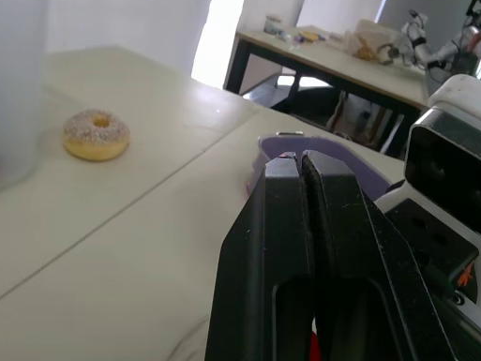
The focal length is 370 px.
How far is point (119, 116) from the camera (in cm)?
54.5
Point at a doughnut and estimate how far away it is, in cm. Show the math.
Position in the image: (95, 136)
Opposite edges: (64, 135), (129, 135)
Span in pixels = 129 - 64 = 65 px
True span: about 7.5 cm
Depth = focal length * true span / span in pixels = 370 * 7.5 / 65 = 42.7 cm
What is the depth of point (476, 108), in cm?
11.6
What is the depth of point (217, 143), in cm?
56.6
